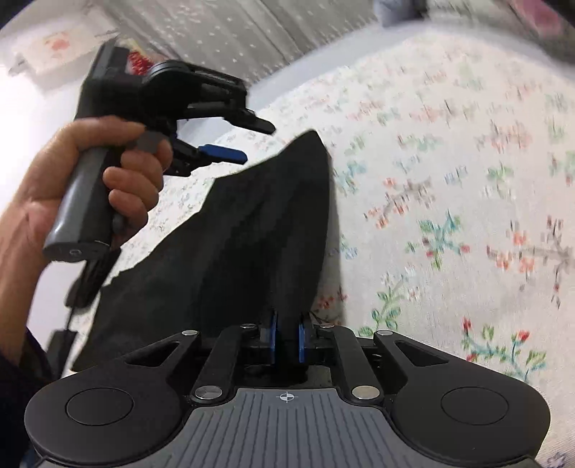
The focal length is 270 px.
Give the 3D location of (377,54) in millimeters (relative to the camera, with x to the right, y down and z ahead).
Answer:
(171, -376, 398)

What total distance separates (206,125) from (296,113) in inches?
34.47

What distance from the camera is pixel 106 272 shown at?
594 millimetres

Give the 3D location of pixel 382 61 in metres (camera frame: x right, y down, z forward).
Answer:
(0.157, -0.318, 0.353)

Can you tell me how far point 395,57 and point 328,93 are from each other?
0.457 feet

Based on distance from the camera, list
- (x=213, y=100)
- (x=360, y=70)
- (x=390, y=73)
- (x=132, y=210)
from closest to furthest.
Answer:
1. (x=132, y=210)
2. (x=213, y=100)
3. (x=390, y=73)
4. (x=360, y=70)

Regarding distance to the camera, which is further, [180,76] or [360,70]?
[360,70]

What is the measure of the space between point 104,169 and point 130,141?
27 millimetres

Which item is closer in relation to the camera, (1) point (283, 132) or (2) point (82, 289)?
(1) point (283, 132)

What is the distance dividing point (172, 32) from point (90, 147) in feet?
8.588

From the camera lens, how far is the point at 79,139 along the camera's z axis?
131 mm

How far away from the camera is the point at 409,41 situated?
14.44 inches

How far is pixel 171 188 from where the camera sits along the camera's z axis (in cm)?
62.5

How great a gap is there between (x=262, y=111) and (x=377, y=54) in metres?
0.288

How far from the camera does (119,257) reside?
594 millimetres

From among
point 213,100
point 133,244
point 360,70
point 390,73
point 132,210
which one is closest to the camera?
point 132,210

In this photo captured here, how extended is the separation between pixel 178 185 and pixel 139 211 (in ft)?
1.575

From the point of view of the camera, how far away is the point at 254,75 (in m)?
2.014

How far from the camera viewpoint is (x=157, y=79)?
0.154 metres

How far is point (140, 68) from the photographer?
1767mm

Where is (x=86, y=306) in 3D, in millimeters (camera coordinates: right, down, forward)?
(-541, 154, 549)

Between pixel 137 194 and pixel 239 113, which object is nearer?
pixel 137 194

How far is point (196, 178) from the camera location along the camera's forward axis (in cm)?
52.3
